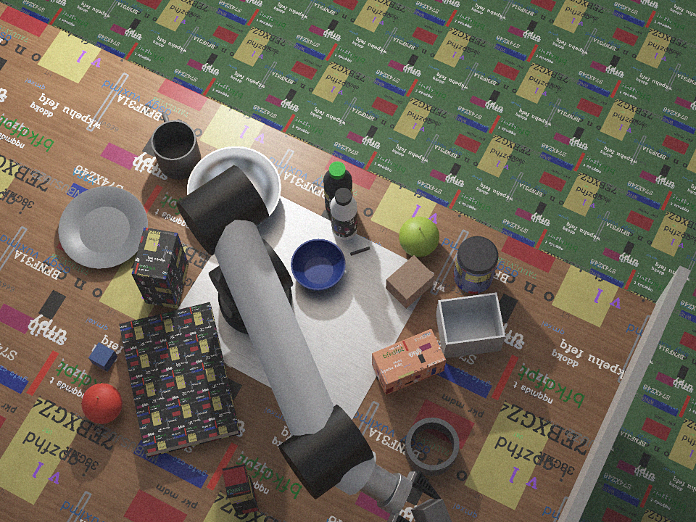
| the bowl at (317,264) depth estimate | 235 centimetres |
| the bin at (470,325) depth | 230 centimetres |
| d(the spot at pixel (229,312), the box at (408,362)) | 34 centimetres |
